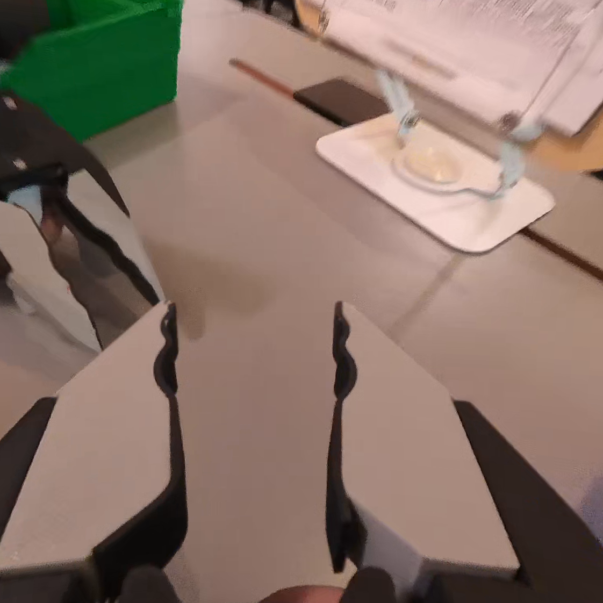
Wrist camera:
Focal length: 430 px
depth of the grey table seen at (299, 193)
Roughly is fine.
18 inches
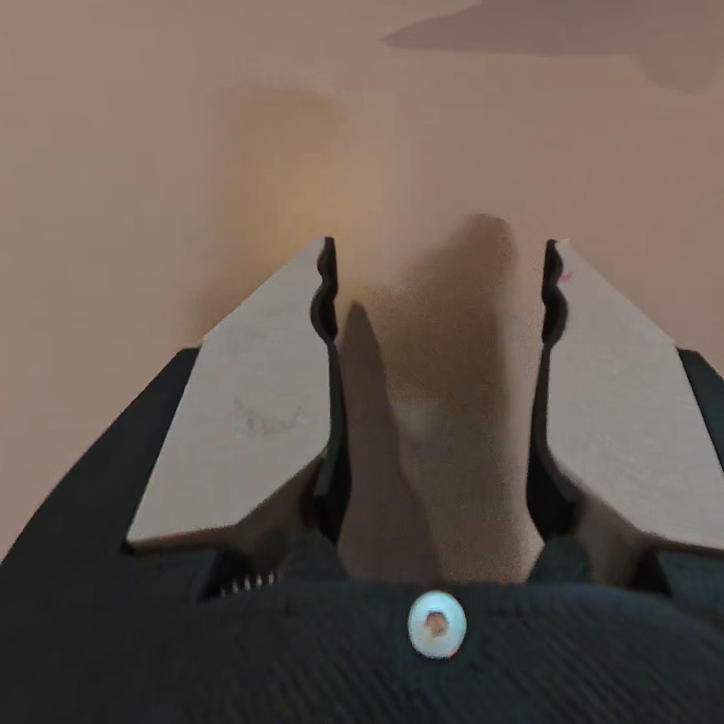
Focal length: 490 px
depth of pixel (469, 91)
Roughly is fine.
7 inches
